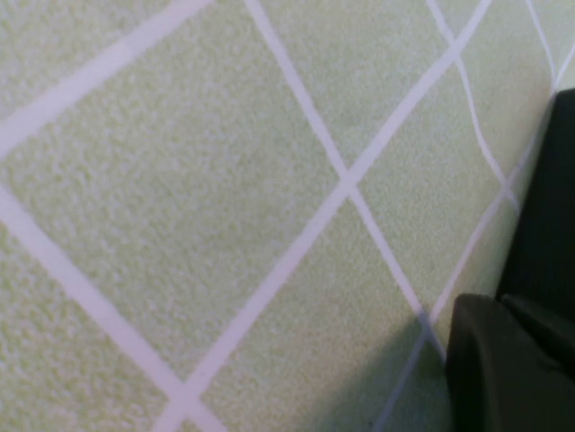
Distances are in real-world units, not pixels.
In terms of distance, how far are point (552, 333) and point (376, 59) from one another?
5.8 cm

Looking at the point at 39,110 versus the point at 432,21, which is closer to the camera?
the point at 39,110

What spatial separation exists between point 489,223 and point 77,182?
0.331 ft

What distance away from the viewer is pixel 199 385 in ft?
0.240

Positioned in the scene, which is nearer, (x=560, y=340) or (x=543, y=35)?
(x=560, y=340)

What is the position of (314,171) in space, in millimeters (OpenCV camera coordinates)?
(5, -9, 89)

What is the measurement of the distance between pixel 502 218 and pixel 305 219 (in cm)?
7.1

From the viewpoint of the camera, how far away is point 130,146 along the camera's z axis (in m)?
0.066

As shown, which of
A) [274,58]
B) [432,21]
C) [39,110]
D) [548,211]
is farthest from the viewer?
[548,211]

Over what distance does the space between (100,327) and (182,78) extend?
0.109 ft

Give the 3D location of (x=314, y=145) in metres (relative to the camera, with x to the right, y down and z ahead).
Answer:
(0.005, -0.013, 0.089)

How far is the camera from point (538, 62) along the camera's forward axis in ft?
0.498

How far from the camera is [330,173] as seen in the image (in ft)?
0.301

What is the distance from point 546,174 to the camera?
0.145 metres

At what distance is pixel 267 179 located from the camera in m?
0.082

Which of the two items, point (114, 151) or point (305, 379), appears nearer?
point (114, 151)

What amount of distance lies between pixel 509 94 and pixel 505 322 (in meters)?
0.064

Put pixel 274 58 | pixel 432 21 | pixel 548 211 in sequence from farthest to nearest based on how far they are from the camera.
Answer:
pixel 548 211, pixel 432 21, pixel 274 58

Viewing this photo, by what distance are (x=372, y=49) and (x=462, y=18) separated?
0.116 feet

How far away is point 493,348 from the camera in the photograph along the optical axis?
3.73 inches

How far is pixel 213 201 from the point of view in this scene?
0.075 metres

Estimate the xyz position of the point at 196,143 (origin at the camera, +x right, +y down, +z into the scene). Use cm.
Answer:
(-1.2, -1.1, 7.3)

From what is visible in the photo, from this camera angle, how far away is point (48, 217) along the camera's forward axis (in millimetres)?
60
